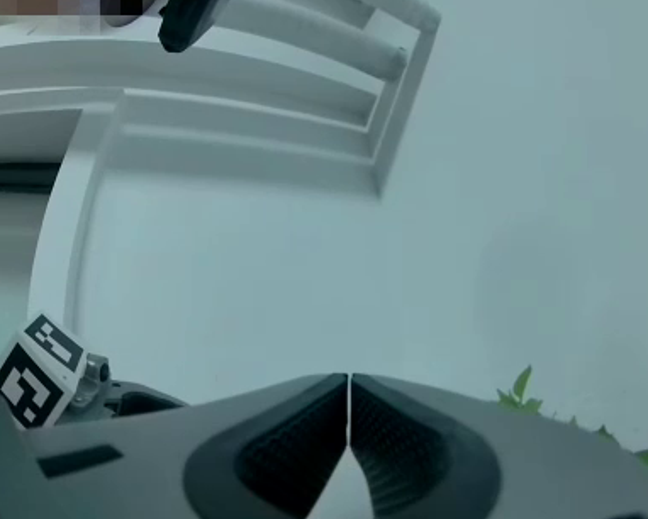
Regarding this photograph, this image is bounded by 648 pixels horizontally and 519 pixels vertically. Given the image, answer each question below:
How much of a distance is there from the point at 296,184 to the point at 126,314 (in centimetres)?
55.4

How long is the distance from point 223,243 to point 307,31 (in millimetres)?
641

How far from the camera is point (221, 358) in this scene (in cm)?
55.1

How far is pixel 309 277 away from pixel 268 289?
4.43 inches

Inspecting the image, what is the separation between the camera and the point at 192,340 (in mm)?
538

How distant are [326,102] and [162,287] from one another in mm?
810

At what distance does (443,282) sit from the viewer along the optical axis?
0.592 metres

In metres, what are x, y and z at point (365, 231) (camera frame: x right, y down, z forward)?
(0.130, -0.088, 0.791)

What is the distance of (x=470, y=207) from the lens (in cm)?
51.6

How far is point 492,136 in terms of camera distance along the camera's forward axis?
447 mm

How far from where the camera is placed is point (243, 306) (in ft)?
1.971

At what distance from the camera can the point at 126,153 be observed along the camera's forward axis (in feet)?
1.880

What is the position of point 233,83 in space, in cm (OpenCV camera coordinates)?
(-31.2, -57.5, 73.1)

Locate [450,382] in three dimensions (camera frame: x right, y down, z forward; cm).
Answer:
(31.0, 31.3, 56.3)

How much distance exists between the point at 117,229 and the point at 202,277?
239mm

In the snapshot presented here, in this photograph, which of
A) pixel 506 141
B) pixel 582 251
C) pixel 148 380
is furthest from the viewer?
pixel 148 380

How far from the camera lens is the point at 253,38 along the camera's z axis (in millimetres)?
685

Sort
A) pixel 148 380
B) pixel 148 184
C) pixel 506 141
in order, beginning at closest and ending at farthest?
pixel 506 141 < pixel 148 380 < pixel 148 184

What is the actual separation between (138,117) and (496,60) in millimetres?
948

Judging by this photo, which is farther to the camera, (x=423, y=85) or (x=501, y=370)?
(x=423, y=85)

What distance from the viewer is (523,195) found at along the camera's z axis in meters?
0.398

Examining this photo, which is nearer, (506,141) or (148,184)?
(506,141)

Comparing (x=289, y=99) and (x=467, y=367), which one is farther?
(x=289, y=99)
